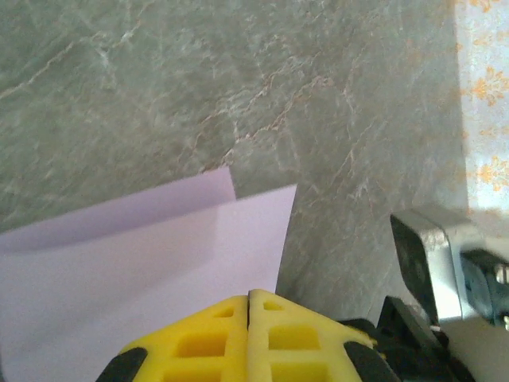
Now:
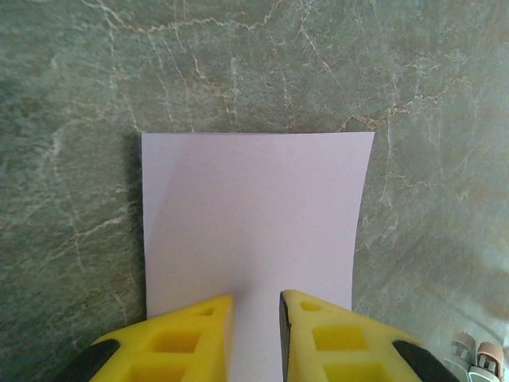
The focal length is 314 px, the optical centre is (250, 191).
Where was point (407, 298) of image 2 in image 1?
hidden
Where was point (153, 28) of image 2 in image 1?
out of view
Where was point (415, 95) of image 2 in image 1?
[236, 140]
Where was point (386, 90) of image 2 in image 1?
[179, 162]
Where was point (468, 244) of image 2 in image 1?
[386, 228]
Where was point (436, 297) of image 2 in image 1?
[354, 301]
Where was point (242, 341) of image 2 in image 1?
out of view
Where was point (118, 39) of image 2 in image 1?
out of view
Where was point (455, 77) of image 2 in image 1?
[300, 86]
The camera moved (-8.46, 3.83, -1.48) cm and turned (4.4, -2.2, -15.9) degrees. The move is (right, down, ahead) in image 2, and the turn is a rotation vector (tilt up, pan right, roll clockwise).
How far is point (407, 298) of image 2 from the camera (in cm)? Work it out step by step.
In image 1: hidden, so can't triangulate
Depth by eye: about 19.8 cm
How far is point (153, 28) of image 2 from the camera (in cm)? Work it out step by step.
In image 1: out of view, so can't triangulate
Depth by eye: about 7.1 cm
